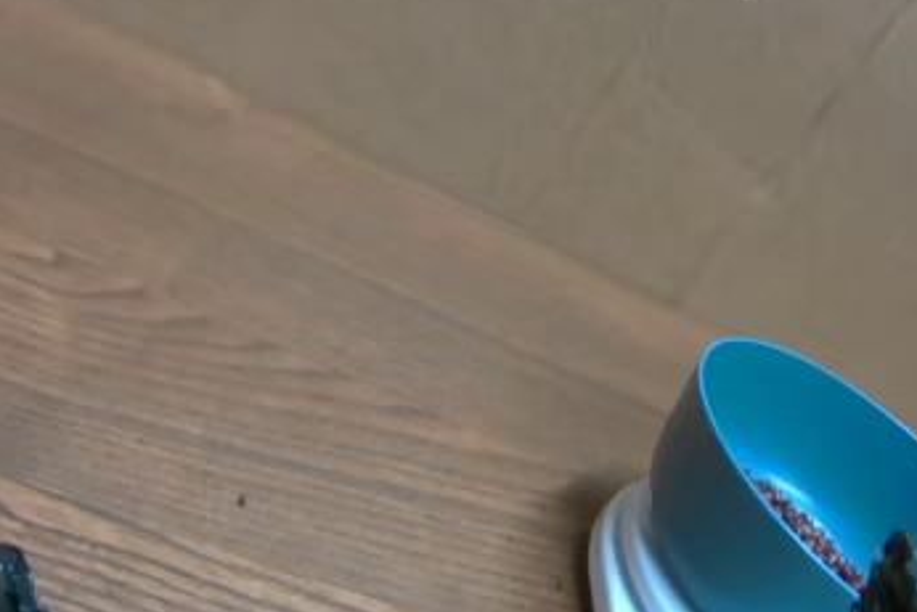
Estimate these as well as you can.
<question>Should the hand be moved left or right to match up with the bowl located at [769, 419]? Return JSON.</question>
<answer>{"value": "right"}</answer>
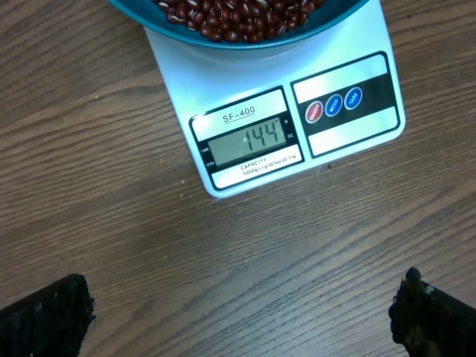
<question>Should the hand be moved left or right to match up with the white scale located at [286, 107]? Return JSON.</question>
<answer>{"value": "right"}</answer>
